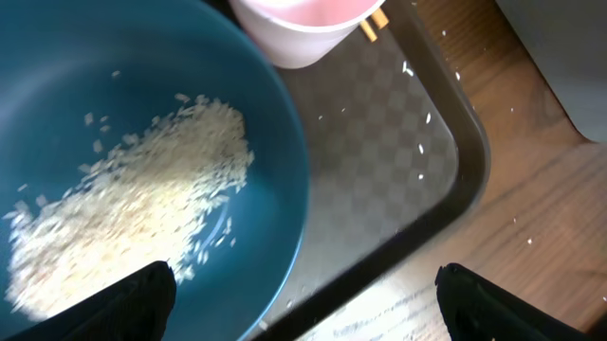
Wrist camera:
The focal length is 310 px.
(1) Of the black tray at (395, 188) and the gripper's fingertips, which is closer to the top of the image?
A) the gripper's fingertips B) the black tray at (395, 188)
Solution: B)
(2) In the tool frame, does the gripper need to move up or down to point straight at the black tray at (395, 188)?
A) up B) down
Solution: B)
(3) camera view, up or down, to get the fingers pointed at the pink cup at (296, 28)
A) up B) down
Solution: A)
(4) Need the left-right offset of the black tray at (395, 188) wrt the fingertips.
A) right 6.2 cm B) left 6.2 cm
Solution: A)
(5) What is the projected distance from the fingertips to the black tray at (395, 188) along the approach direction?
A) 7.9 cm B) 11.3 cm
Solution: B)
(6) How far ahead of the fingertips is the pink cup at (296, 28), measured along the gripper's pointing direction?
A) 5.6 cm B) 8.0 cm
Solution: A)
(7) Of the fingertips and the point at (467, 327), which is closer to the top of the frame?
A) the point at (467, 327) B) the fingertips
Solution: B)
